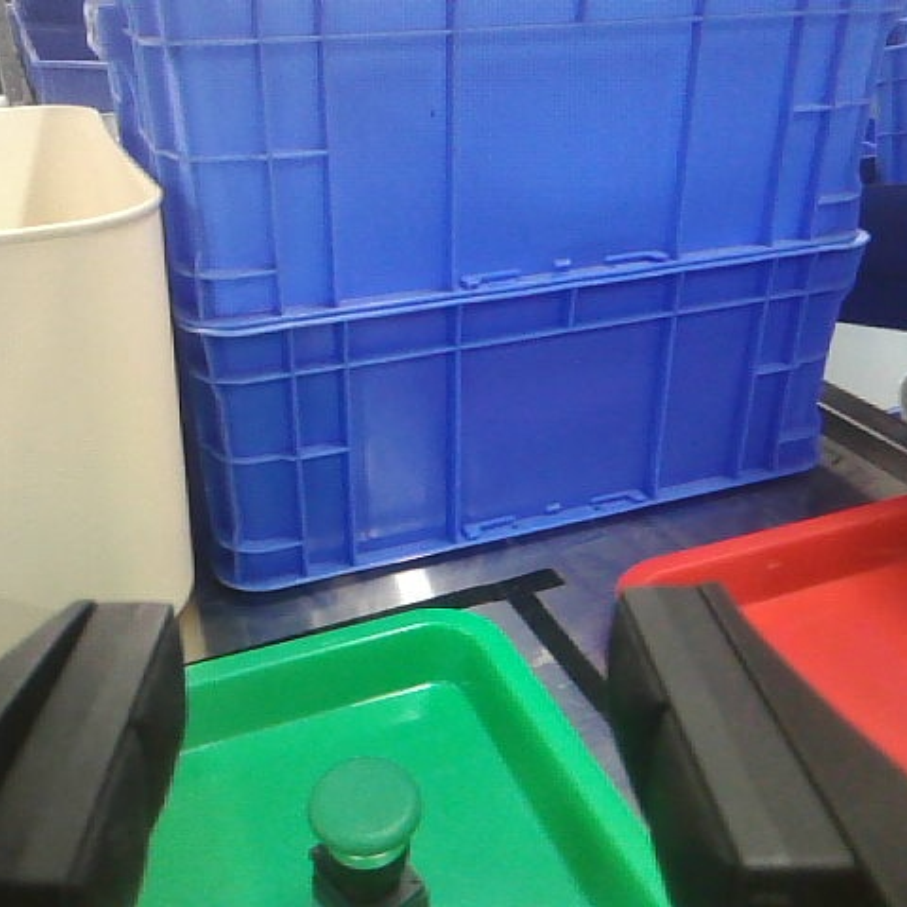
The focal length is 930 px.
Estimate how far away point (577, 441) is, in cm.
55.9
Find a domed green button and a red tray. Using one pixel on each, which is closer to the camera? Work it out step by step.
Domed green button: pixel (363, 811), depth ~ 30.1 cm
Red tray: pixel (889, 599), depth ~ 50.9 cm
Comparison: 30.1 < 50.9
Closer to the camera: domed green button
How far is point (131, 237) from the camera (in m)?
0.399
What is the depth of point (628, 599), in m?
0.105
